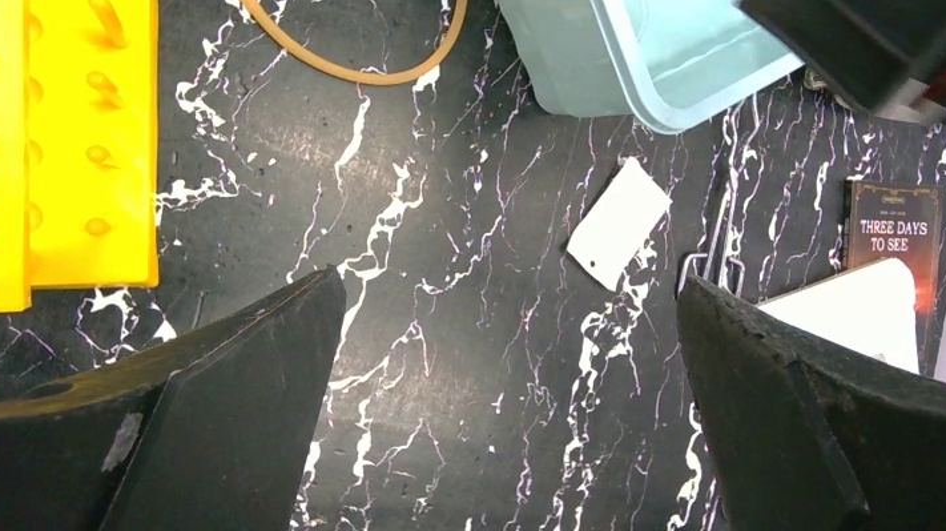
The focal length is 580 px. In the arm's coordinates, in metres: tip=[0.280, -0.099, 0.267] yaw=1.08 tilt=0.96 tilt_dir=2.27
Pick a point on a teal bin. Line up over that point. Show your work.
Teal bin: pixel (668, 35)
Spot straight below the gripper: (327, 239)
Offset right in the picture ~ 0.275 m
Offset up in the picture ~ 0.167 m
Picture right, in the arm's axes = (cos(yaw), sin(yaw)) = (cos(1.08), sin(1.08)) = (0.471, 0.882)
Picture up, in the arm's axes = (-sin(yaw), cos(yaw)) = (-0.882, 0.471)
Move = offset right * picture right + offset up * picture up = 0.275 * (0.471, 0.882) + 0.167 * (-0.882, 0.471) = (-0.018, 0.321) m
Goal = tip + move = (0.280, -0.099) + (-0.018, 0.321) = (0.262, 0.222) m
Length of the move = sqrt((-0.018)**2 + 0.321**2) = 0.322 m
Already lined up (within 0.02 m)? 0.322 >= 0.02, so no
